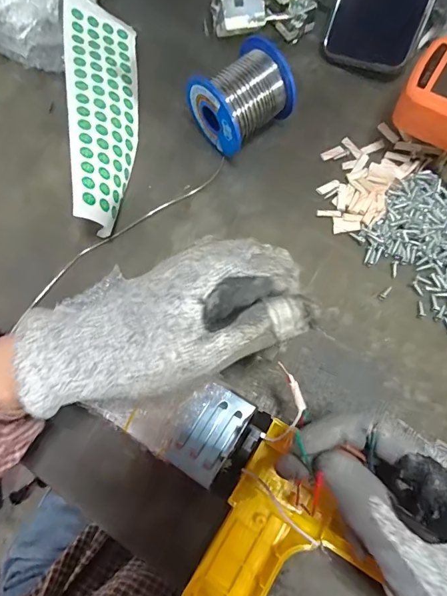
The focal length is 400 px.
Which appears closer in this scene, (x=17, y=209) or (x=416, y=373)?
(x=416, y=373)

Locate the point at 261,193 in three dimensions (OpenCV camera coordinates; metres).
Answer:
(0.032, -0.087, 0.337)

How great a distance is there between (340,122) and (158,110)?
160 mm

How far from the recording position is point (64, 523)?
44.7cm

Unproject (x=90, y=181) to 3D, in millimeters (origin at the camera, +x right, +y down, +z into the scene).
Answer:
(-95, -83, 291)

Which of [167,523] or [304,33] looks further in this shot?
[304,33]

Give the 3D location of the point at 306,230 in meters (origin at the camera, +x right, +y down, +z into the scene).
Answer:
(0.067, -0.055, 0.326)

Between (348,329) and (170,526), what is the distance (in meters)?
0.188

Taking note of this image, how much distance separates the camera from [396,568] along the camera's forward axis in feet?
0.561

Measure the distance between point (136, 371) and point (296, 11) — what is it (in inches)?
13.68

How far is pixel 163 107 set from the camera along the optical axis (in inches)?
14.15

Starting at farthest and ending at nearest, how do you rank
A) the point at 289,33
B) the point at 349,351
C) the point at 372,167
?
the point at 289,33 → the point at 372,167 → the point at 349,351

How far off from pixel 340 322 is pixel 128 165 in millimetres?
211

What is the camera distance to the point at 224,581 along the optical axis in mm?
249

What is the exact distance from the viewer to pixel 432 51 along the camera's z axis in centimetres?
29.4

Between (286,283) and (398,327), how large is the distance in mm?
143

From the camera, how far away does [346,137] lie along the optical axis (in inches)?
13.64

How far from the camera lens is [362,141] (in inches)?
13.55

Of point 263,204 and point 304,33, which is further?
point 304,33

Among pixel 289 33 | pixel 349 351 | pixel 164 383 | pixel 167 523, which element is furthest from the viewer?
pixel 289 33

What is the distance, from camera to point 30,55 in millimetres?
362

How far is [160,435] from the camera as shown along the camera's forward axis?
24.7cm

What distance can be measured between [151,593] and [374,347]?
0.303 m
